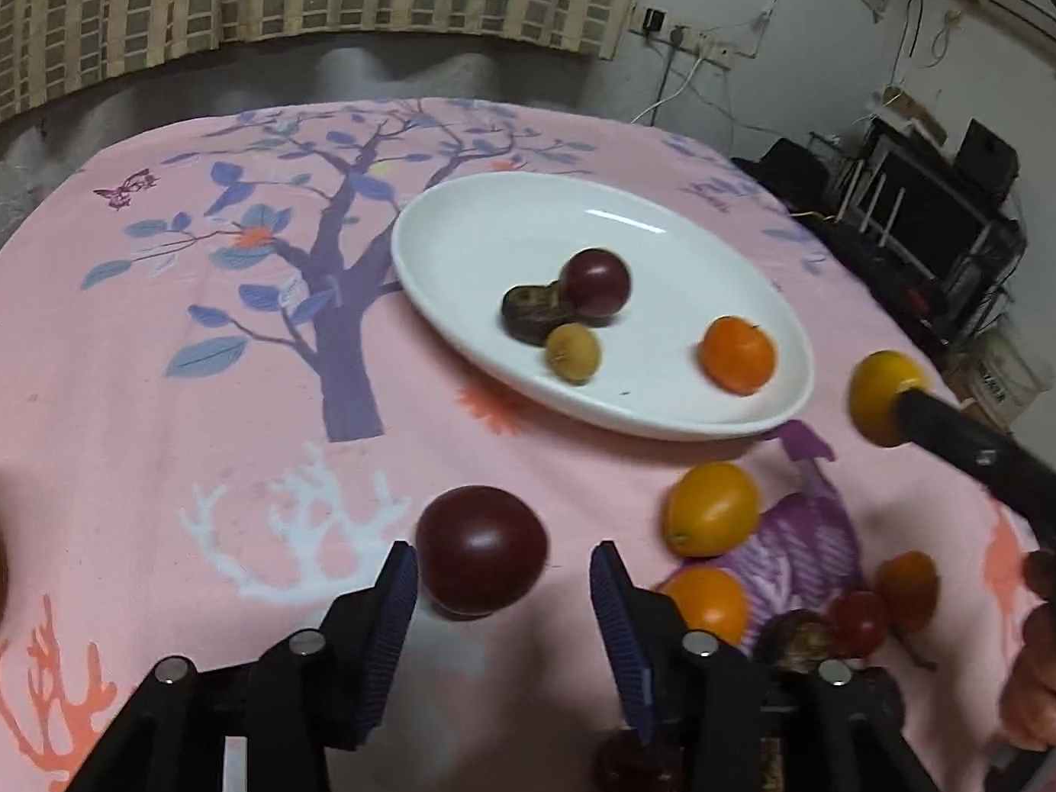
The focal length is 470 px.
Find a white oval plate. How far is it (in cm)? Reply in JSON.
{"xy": [472, 237], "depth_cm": 27.6}
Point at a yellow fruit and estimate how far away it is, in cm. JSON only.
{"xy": [709, 516], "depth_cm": 15.9}
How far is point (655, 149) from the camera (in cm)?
53.5
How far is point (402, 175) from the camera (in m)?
0.331
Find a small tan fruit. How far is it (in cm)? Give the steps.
Location: (574, 355)
Opposite edges: (552, 331), (593, 372)
Size in the image = √((593 - 552)² + (372 - 331)²) = 58 px
Actual size ≈ 2.6 cm
Distance = focal length · actual size / size in the image = 470 · 2.6 / 58 = 21.1 cm
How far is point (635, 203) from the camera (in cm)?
32.7
